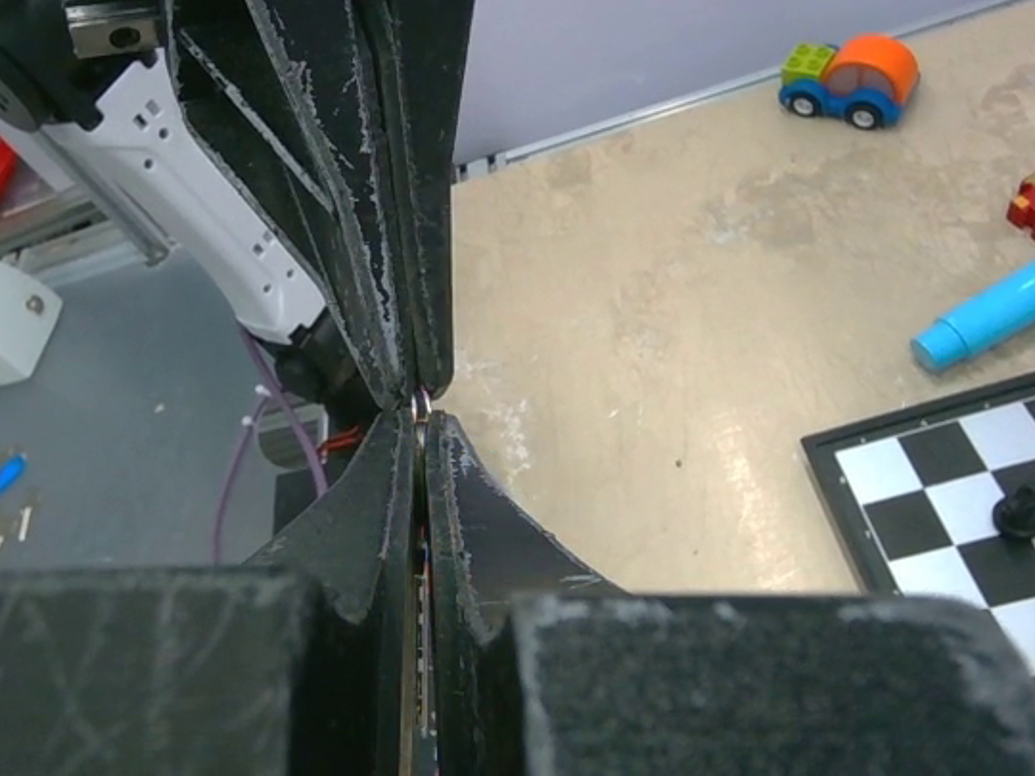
1. Which way should the gripper drift, left or right, to steer clear of the toy car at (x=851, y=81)? Return JSON.
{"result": "left"}
2. Is less or more of the toy car found on the photo's right half than on its left half? Return JSON.
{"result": "more"}
